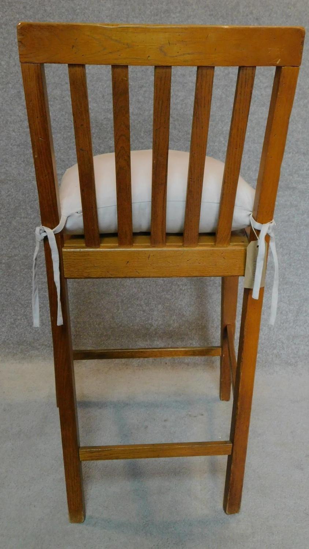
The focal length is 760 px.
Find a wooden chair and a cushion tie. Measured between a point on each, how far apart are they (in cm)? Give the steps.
Wooden chair: pixel (159, 245), depth: about 147.6 cm
Cushion tie: pixel (55, 268), depth: about 146.1 cm
Offset in the image plane: about 20.5 cm
Depth offset = 147.6 - 146.1 = 1.5 cm
Straight-line distance = sqrt(offset in the image plane^2 + depth offset^2) = sqrt(20.5^2 + 1.5^2) = 20.6 cm
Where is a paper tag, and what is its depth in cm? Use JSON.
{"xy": [253, 265], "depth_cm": 149.5}
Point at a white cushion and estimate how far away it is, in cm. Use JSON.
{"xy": [145, 194], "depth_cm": 145.0}
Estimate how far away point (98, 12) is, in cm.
189.6
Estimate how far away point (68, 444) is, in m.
1.625
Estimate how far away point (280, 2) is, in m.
1.899
